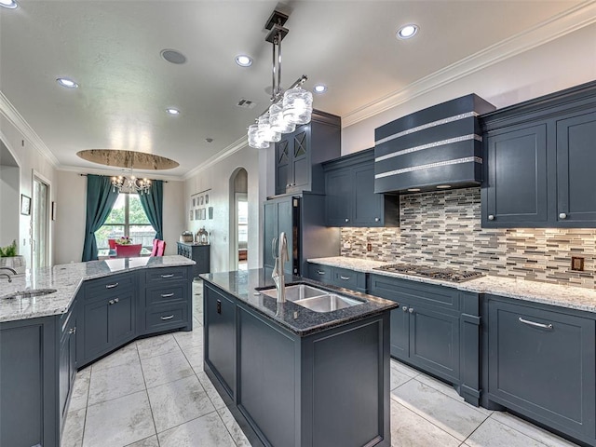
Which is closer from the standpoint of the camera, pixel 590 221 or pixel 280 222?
pixel 590 221

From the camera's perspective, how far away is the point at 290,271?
12.7ft

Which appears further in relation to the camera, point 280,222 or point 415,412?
point 280,222

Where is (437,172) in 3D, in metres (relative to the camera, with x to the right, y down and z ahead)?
(1.27, -0.46, 2.57)

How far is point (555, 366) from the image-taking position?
1.79 meters

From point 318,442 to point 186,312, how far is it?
9.26 ft

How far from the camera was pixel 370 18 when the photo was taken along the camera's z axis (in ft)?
7.09

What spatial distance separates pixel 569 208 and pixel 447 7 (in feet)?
5.45

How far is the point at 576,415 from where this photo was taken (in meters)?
1.71

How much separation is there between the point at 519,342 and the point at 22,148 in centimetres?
672

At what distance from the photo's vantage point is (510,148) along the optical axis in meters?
2.23

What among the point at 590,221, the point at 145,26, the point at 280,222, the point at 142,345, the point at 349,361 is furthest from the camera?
the point at 280,222

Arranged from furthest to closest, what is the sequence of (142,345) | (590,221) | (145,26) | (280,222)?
1. (280,222)
2. (142,345)
3. (145,26)
4. (590,221)

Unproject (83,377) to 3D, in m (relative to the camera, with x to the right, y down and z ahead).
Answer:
(-1.93, 1.39, 2.54)

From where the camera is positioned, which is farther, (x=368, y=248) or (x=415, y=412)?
(x=368, y=248)

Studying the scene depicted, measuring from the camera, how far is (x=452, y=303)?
2301mm

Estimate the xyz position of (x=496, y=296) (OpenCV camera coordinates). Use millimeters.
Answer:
(1453, 534, 2062)

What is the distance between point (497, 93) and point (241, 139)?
3900 millimetres

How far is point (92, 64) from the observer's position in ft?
9.07

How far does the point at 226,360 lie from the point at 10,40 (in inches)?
127

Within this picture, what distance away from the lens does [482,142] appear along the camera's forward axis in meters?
2.39

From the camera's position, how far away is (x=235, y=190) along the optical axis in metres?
6.34

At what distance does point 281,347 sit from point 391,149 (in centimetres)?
234
